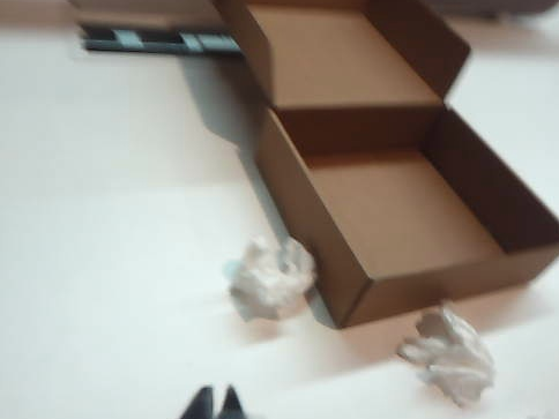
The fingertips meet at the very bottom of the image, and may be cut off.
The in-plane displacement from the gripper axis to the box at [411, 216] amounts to 13.8 cm to the right and 17.1 cm down.
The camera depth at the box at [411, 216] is 48.5 cm.
